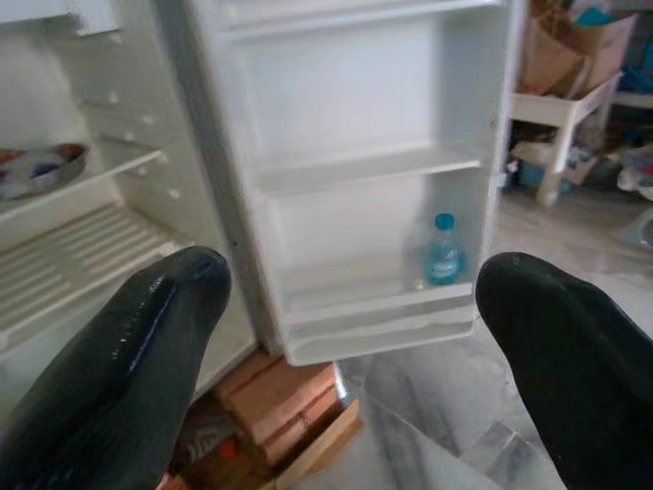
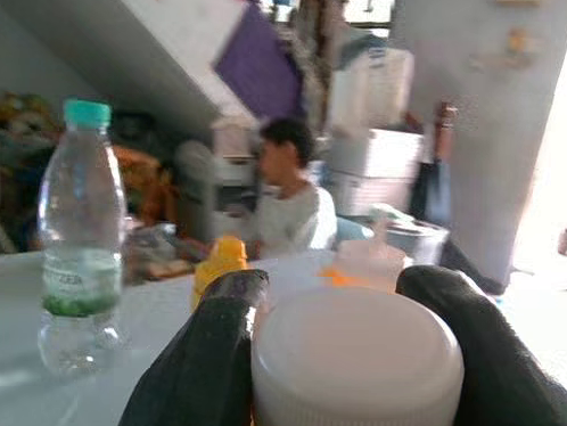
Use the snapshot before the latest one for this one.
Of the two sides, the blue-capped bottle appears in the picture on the right.
